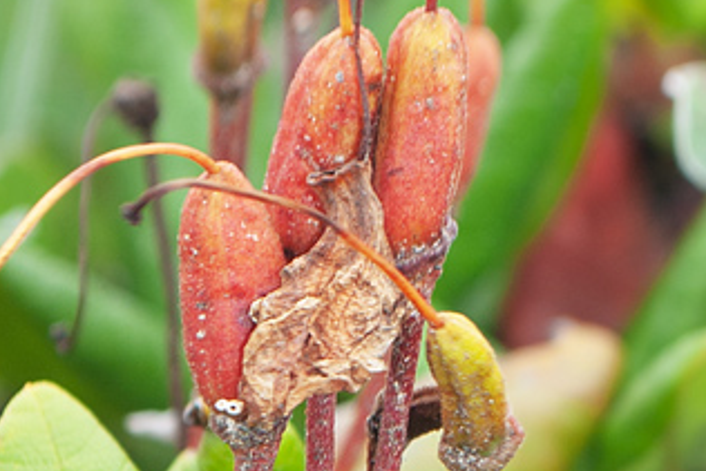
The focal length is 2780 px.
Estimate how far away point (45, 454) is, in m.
0.133
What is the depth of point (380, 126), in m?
0.124
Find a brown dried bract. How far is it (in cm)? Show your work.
Pixel: (325, 309)
Endpoints: (280, 414), (369, 170)
Size in pixels = √((369 - 280)² + (414 - 170)²) = 260 px
Real size ≈ 1.1 cm
Distance = focal length · real size / size in pixels = 2780 · 1.1 / 260 = 11.8 cm
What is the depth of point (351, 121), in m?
0.121
